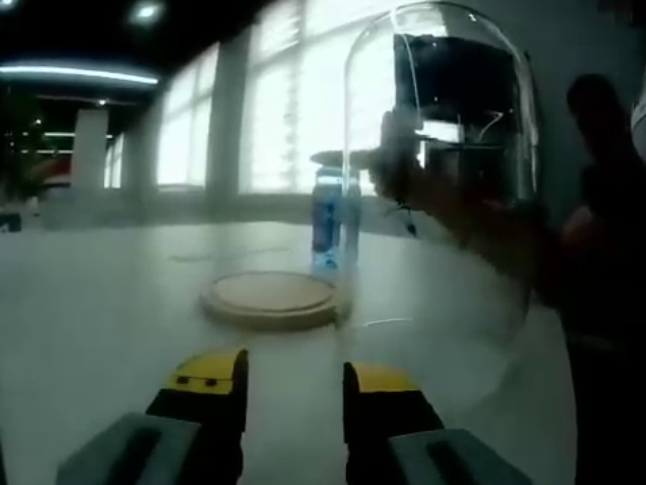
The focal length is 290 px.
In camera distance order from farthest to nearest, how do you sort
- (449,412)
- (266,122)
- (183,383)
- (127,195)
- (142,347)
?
(266,122), (127,195), (142,347), (449,412), (183,383)

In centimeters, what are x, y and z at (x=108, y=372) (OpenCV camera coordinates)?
(-14.8, 9.4, 14.4)

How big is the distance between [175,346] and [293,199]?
5.895ft

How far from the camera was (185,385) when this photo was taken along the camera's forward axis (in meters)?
0.078

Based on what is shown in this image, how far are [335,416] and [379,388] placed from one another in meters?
0.080

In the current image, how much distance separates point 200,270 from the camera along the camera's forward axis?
1.484 feet

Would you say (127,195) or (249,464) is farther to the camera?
(127,195)

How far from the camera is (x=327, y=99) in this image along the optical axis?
1719 millimetres

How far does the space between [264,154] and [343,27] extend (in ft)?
3.828

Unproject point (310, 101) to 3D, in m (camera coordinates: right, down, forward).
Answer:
(-0.079, -0.976, 1.821)

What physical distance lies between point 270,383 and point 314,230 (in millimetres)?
391

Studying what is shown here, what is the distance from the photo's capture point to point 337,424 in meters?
0.136

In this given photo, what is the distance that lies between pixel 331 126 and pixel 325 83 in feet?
1.124

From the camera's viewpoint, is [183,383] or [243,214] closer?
[183,383]

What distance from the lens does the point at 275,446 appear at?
0.116m

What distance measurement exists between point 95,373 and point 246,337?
5.33 inches

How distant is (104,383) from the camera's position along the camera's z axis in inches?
5.14

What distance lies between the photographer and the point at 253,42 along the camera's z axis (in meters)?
2.240

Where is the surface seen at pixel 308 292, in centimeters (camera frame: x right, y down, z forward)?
(-1.6, 5.8, 33.0)

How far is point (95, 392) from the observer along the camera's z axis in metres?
0.118

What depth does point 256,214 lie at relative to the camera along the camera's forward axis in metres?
2.231

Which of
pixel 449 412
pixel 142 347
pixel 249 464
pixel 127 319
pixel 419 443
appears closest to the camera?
pixel 419 443

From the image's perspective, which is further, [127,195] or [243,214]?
[243,214]
